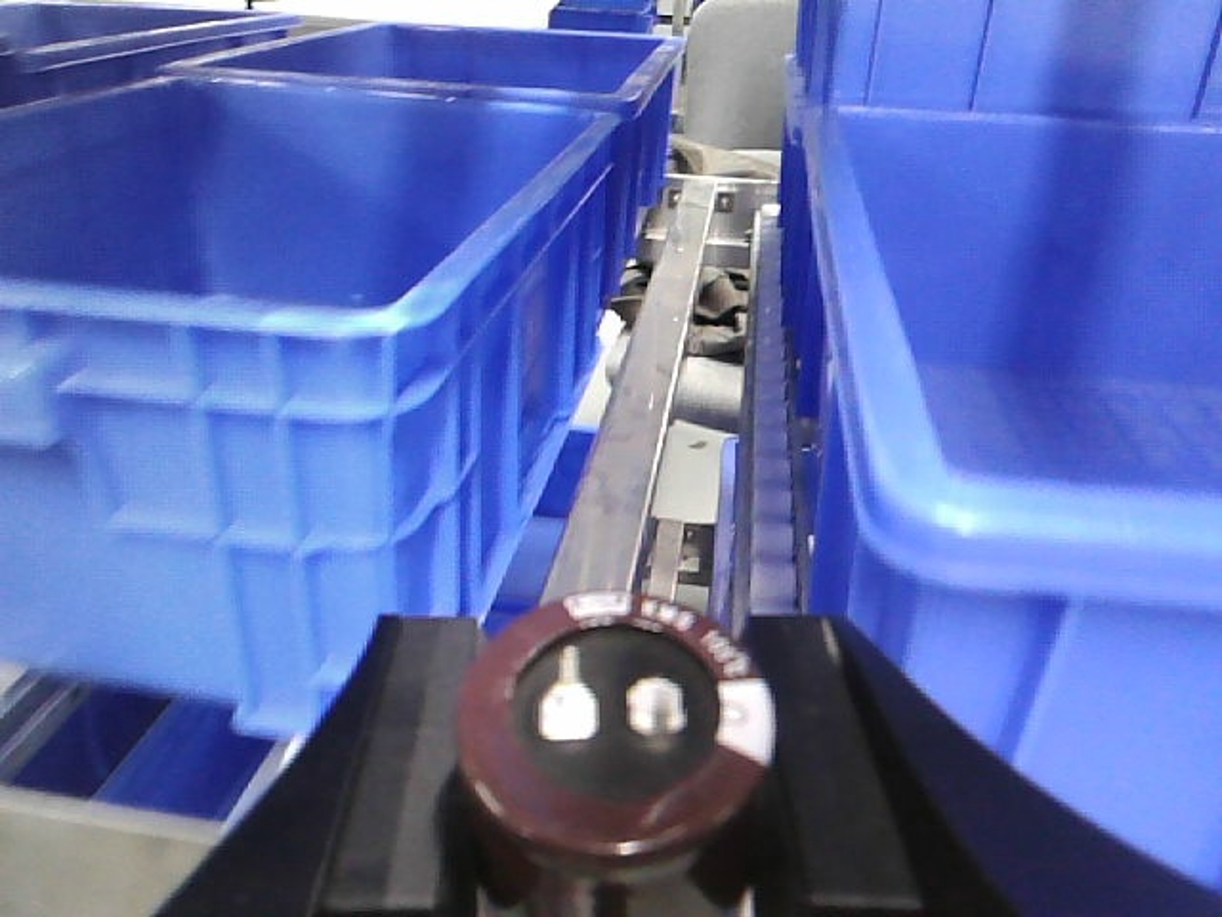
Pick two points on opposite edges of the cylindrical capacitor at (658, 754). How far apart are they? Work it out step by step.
True span: about 2.6 cm
Edge pixels: (461, 754), (770, 754)
Span in pixels = 770 - 461 = 309 px
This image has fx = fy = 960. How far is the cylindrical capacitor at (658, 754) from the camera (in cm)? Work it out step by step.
Distance = focal length * true span / span in pixels = 960 * 2.6 / 309 = 8.1 cm
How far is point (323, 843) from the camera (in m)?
0.07
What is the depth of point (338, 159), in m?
0.66
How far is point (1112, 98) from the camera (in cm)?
57.7
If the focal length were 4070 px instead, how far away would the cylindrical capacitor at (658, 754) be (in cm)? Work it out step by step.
Distance = focal length * true span / span in pixels = 4070 * 2.6 / 309 = 34.2 cm
